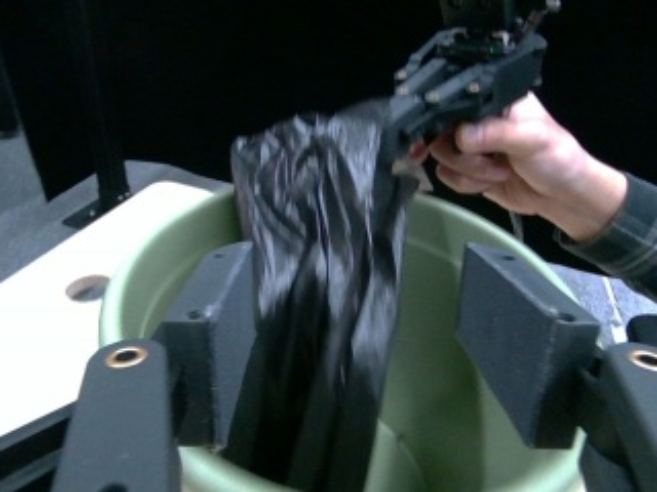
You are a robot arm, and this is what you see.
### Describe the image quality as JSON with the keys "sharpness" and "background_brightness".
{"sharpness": "slightly blurry", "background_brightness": "mostly dark"}

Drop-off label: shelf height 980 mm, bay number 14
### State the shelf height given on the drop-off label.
980 mm

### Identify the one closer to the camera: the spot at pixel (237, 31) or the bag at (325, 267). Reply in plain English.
The bag at (325, 267) is closer to the camera.

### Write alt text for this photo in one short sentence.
A black plastic bag is held over a round green container, with a person's hand on the gripper holding it.

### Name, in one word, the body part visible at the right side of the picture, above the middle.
Hand

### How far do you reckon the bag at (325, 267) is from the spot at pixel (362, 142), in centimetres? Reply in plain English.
My estimate is 7.2 centimeters.

